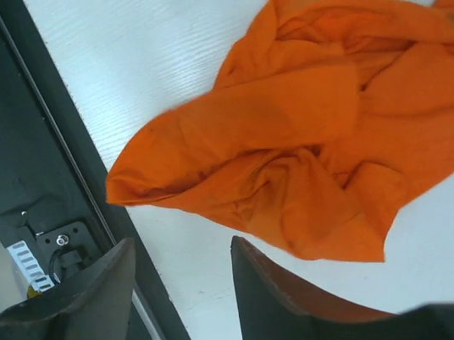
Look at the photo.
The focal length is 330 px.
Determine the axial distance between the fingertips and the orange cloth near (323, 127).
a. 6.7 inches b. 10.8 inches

a

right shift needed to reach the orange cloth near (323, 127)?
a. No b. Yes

b

